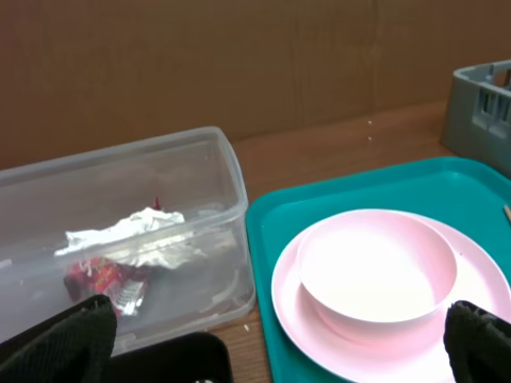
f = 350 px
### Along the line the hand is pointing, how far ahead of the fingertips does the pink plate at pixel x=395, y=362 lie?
0.093 m.

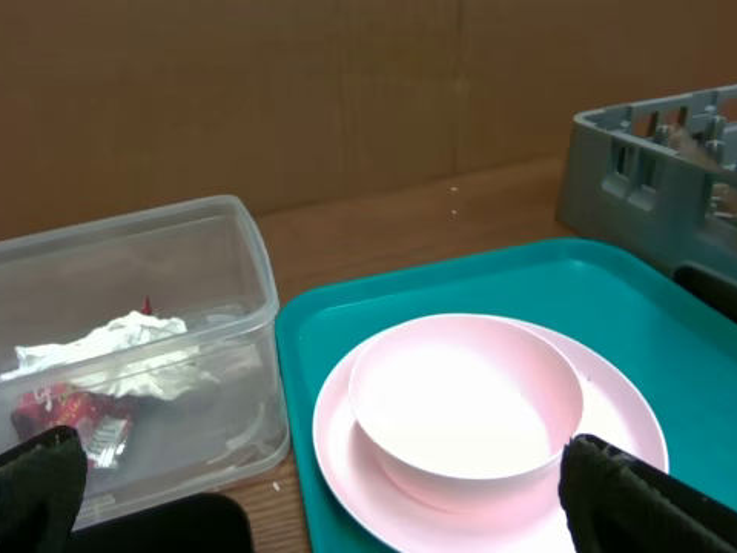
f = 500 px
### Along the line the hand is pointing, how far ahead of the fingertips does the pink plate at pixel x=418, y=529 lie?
0.094 m.

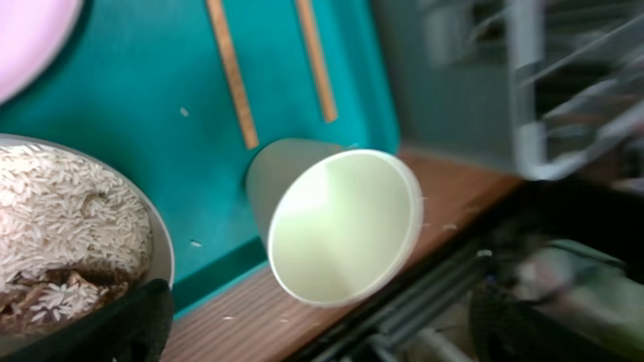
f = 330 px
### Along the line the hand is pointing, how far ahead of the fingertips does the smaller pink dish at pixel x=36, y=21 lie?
0.080 m.

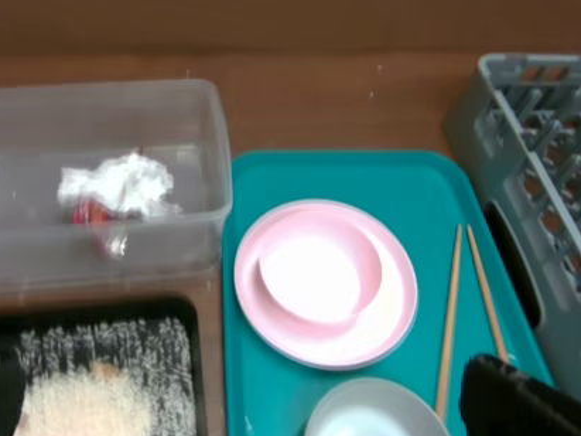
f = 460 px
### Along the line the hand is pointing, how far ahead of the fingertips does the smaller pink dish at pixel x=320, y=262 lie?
0.340 m.

